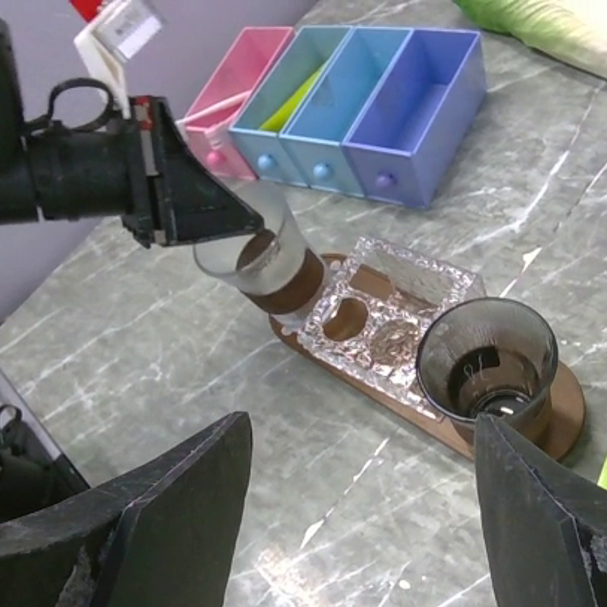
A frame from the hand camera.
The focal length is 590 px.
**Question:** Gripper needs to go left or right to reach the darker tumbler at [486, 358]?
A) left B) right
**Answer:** B)

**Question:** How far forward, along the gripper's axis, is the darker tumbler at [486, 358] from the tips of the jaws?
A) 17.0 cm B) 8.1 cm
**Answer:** A)

